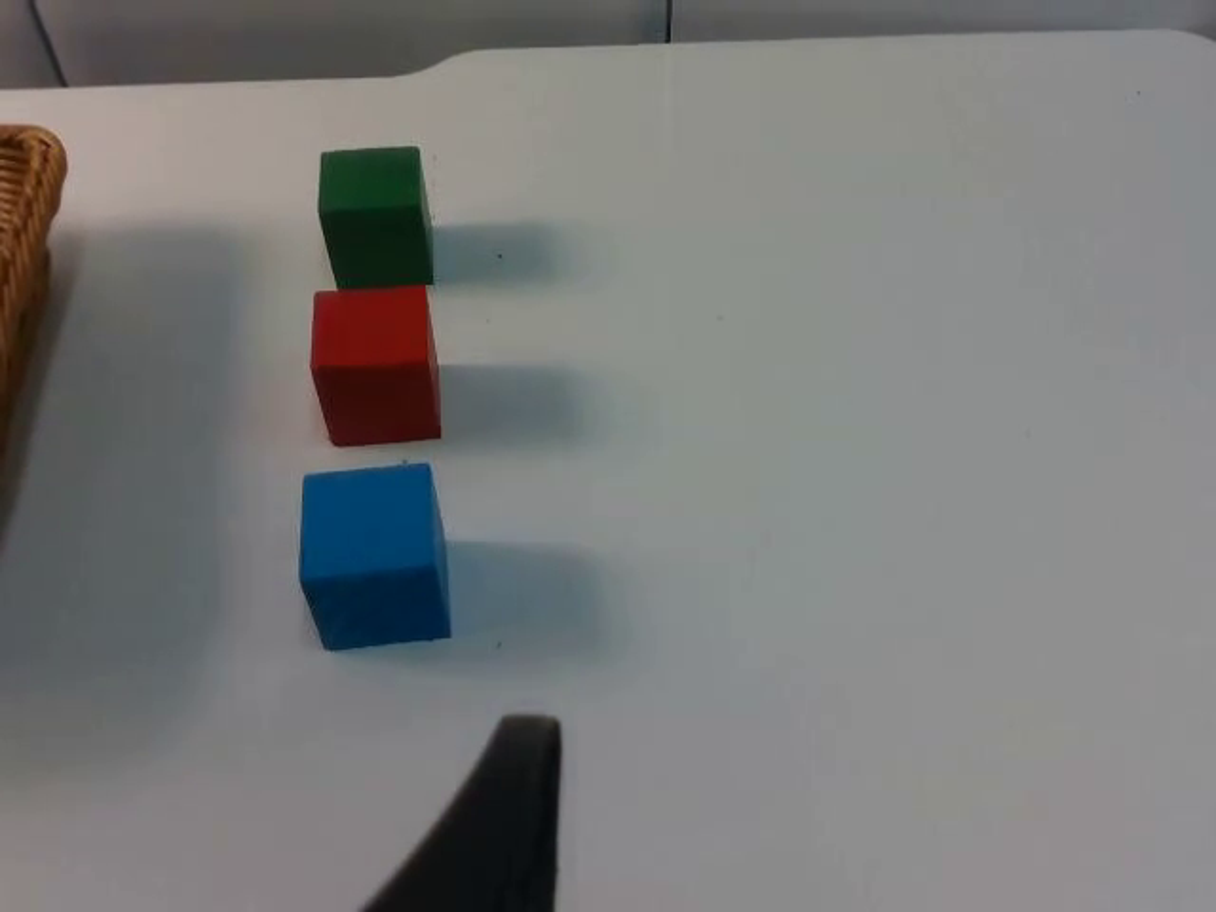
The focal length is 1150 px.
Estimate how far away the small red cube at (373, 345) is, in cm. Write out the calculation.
Physical span ≈ 6.7 cm
Edges: (369, 290), (380, 442)
Span in the image = √((380 − 369)² + (442 − 290)²) = 152 px
Depth = focal length × physical span / span in the image = 1150 × 6.7 / 152 = 50.7 cm
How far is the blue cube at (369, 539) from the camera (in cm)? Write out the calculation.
Physical span ≈ 6.7 cm
Edges: (363, 469), (380, 643)
Span in the image = √((380 − 363)² + (643 − 469)²) = 175 px
Depth = focal length × physical span / span in the image = 1150 × 6.7 / 175 = 44.0 cm
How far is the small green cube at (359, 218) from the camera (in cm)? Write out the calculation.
Physical span ≈ 5.0 cm
Edges: (322, 221), (428, 215)
Span in the image = √((428 − 322)² + (221 − 215)²) = 106 px
Depth = focal length × physical span / span in the image = 1150 × 5.0 / 106 = 54.2 cm
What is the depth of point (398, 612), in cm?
43.1
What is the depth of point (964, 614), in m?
0.46
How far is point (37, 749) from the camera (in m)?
0.42
